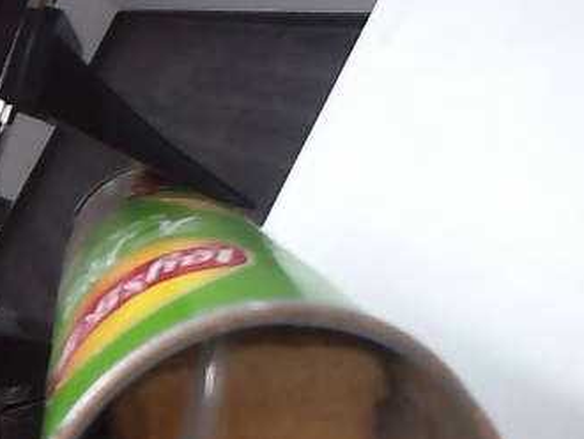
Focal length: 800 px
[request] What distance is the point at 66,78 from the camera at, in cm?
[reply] 23.8 cm
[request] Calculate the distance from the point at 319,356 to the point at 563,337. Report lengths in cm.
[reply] 29.8 cm
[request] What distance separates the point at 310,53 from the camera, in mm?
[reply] 2175 mm
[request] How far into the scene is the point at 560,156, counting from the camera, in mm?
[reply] 449 mm
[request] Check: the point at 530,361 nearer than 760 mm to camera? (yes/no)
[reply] yes
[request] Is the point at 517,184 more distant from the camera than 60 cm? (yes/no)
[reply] no
